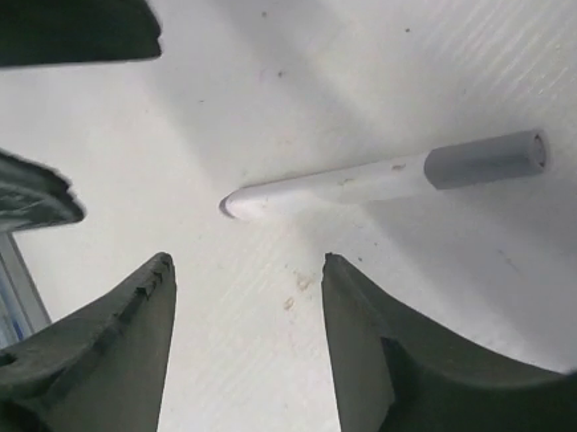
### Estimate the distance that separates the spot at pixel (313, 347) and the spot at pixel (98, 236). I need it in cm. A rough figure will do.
Approx. 16 cm.

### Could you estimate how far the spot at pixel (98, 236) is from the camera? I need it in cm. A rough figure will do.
Approx. 30 cm.

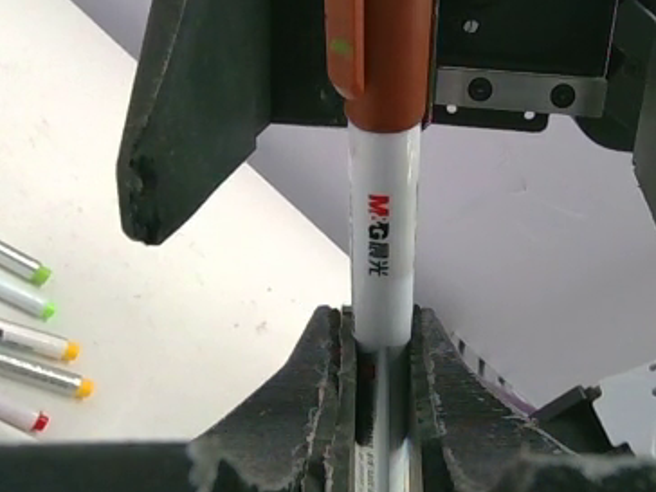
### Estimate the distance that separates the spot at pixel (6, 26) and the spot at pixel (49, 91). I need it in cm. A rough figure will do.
Approx. 7 cm.

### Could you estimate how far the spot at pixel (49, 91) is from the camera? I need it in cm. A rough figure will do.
Approx. 55 cm.

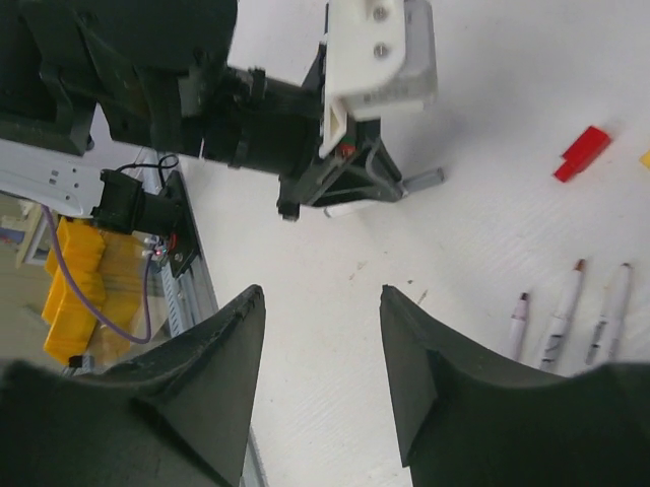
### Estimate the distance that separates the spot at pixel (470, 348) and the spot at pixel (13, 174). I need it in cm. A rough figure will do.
Approx. 52 cm.

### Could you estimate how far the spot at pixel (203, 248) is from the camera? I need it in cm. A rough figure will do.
Approx. 56 cm.

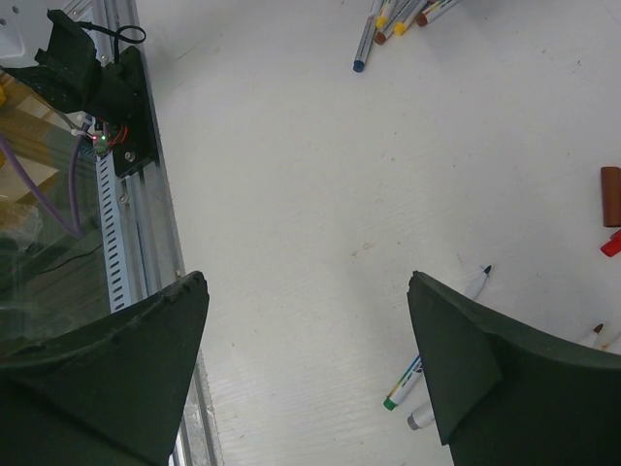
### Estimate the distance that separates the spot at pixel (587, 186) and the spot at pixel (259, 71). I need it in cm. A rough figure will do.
Approx. 34 cm.

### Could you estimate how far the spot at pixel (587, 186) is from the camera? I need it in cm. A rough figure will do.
Approx. 27 cm.

